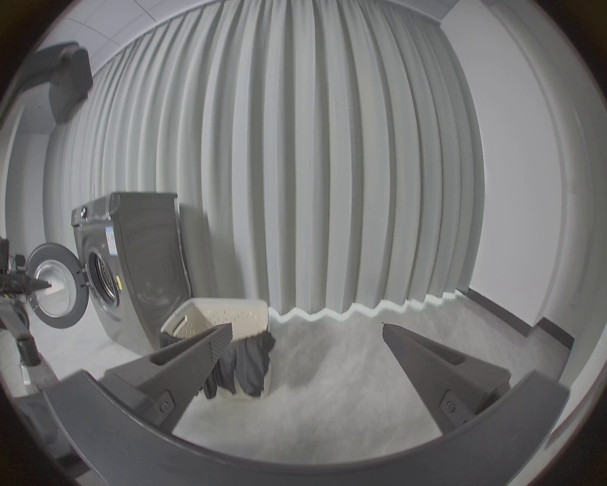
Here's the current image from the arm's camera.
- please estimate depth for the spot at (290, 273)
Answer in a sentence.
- It's about 1.030 m away.
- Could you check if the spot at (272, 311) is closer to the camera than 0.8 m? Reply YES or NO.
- NO.
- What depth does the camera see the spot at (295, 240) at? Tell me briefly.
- 1.016 m from the camera.
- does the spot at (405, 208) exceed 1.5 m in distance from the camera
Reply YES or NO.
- NO.
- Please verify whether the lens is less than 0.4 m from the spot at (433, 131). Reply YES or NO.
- NO.
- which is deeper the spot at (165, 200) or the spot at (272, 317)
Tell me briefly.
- The spot at (272, 317), I'd say.
